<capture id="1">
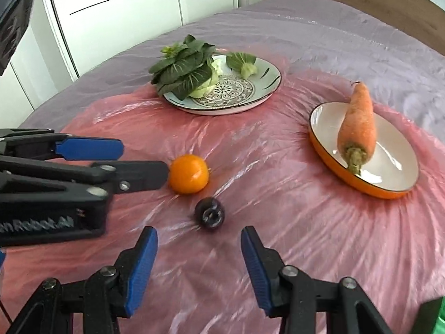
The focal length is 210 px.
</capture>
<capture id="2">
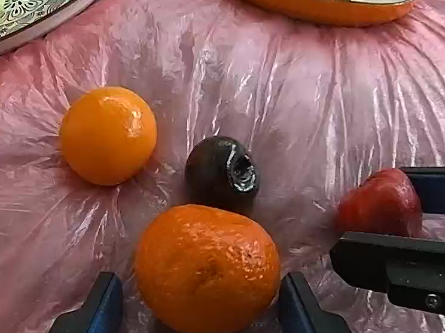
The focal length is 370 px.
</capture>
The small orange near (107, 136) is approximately 3.7 centimeters in width.
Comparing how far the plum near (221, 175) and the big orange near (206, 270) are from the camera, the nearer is the big orange.
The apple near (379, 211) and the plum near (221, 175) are 5.5 centimeters apart.
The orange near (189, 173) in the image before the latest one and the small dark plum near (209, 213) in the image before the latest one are 4.2 centimeters apart.
